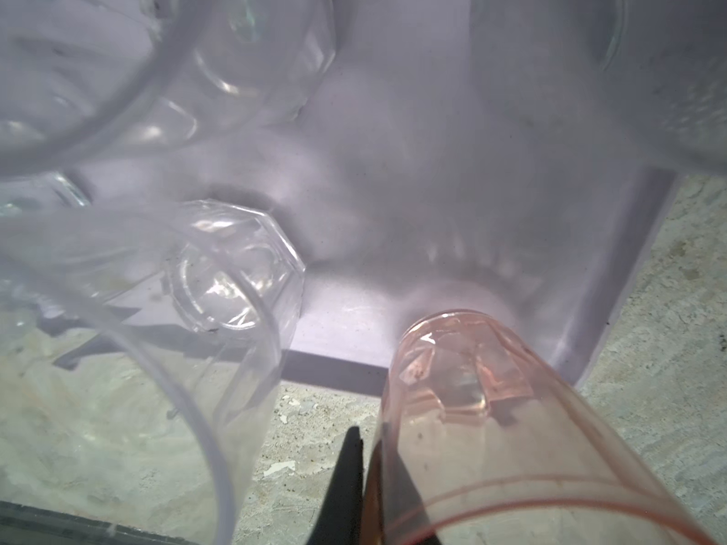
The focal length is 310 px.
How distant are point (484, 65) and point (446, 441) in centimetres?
11.2

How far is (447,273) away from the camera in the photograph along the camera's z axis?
5.20 inches

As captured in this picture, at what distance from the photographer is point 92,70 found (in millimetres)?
114

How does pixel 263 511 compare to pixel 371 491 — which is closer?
pixel 371 491

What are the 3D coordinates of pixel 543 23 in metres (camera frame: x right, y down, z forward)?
(0.060, -0.078, 0.100)

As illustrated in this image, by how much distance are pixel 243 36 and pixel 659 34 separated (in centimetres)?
14.0

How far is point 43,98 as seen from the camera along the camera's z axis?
0.390ft

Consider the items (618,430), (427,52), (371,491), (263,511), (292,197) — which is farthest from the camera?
(263,511)

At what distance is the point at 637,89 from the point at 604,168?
2.5 cm

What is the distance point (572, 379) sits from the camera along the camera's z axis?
5.26 inches

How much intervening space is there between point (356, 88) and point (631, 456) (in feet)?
0.691

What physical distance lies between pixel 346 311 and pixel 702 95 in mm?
150

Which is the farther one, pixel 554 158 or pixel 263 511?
pixel 263 511

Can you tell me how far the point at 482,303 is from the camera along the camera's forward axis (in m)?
0.135

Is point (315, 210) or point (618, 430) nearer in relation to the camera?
point (315, 210)

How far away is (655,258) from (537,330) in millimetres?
54

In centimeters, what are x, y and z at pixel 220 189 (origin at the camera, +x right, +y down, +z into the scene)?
(-5.8, -3.2, 12.6)

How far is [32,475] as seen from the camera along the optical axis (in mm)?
201

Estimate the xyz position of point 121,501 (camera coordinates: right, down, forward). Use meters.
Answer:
(-0.154, 0.137, 0.203)

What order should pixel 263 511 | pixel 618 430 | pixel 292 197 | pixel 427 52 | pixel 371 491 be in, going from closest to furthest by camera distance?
pixel 371 491
pixel 427 52
pixel 292 197
pixel 618 430
pixel 263 511

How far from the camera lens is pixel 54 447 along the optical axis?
0.191 metres

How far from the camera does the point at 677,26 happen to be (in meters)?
0.097

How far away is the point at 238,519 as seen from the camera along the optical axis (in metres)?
0.201
